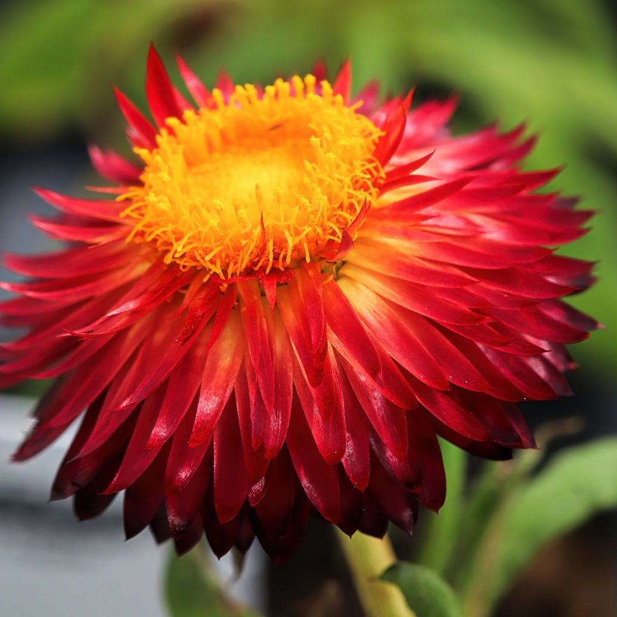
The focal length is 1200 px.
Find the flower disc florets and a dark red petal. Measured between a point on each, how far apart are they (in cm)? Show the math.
Flower disc florets: at (256, 178), depth ≈ 11.0 cm
Dark red petal: at (229, 466), depth ≈ 9.3 cm
Difference across the image ≈ 2.4 cm
Depth difference = 11.0 − 9.3 = 1.7 cm
Total distance = √(difference across the image² + depth difference²) = √(2.4² + 1.7²) = 2.9 cm
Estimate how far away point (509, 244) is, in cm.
10.1
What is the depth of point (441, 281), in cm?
9.7
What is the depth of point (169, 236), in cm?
10.2
